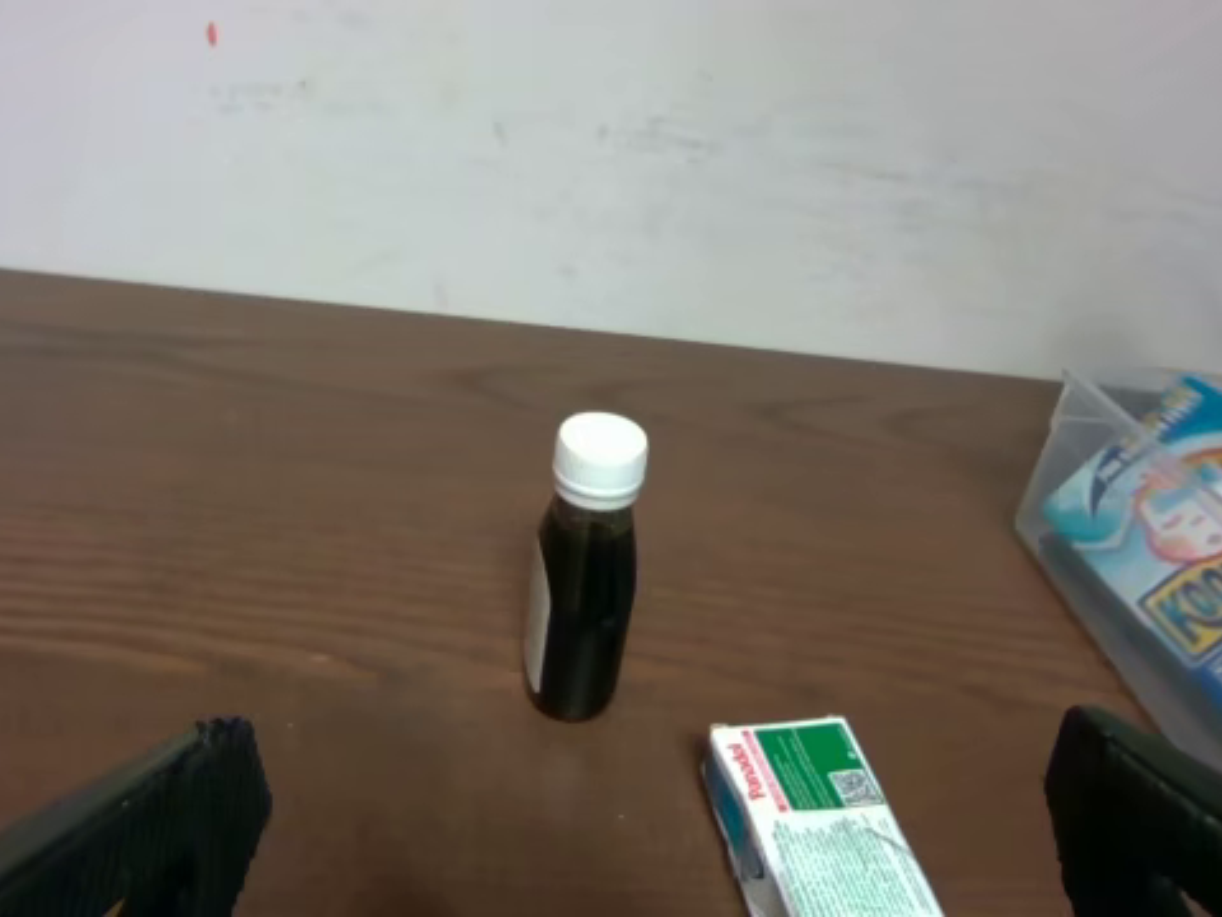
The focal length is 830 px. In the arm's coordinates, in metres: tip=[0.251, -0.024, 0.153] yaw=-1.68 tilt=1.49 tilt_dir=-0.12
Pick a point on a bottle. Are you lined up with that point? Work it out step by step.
Bottle: at (584, 576)
Where the gripper would land if it went straight down: below the image
Error right in the image ≈ 0.000 m
Error up in the image ≈ 0.153 m
Image right, in the arm's axes = (cos(yaw), sin(yaw)) = (cos(-1.68), sin(-1.68)) = (-0.109, -0.994)
Image up, in the arm's axes = (-sin(yaw), cos(yaw)) = (0.994, -0.109)
Move = error right × image right + error up × image up = 0.000 × (-0.109, -0.994) + 0.153 × (0.994, -0.109) = (0.152, -0.017) m
Target = tip + move = (0.251, -0.024) + (0.152, -0.017) = (0.403, -0.041) m
Length of the move = √(0.152² + (-0.017)²) = 0.153 m
Lined up (within 0.02 m)? 0.153 ≥ 0.02, so no
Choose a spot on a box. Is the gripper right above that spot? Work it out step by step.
Box: at (821, 854)
Where the gripper would land if it went straight down: below the image
Error right in the image ≈ 0.079 m
Error up in the image ≈ 0.084 m
Image right, in the arm's axes = (cos(yaw), sin(yaw)) = (cos(-1.68), sin(-1.68)) = (-0.109, -0.994)
Image up, in the arm's axes = (-sin(yaw), cos(yaw)) = (0.994, -0.109)
Move = error right × image right + error up × image up = 0.079 × (-0.109, -0.994) + 0.084 × (0.994, -0.109) = (0.075, -0.088) m
Target = tip + move = (0.251, -0.024) + (0.075, -0.088) = (0.326, -0.112) m
Length of the move = √(0.075² + (-0.088)²) = 0.116 m
Lined up (within 0.02 m)? 0.116 ≥ 0.02, so no
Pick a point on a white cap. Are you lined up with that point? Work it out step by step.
White cap: at (599, 459)
Where the gripper would land if it went straight down: below the image
Error right in the image ≈ -0.001 m
Error up in the image ≈ 0.158 m
Image right, in the arm's axes = (cos(yaw), sin(yaw)) = (cos(-1.68), sin(-1.68)) = (-0.109, -0.994)
Image up, in the arm's axes = (-sin(yaw), cos(yaw)) = (0.994, -0.109)
Move = error right × image right + error up × image up = -0.001 × (-0.109, -0.994) + 0.158 × (0.994, -0.109) = (0.157, -0.016) m
Target = tip + move = (0.251, -0.024) + (0.157, -0.016) = (0.408, -0.040) m
Length of the move = √(0.157² + (-0.016)²) = 0.158 m
Lined up (within 0.02 m)? 0.158 ≥ 0.02, so no
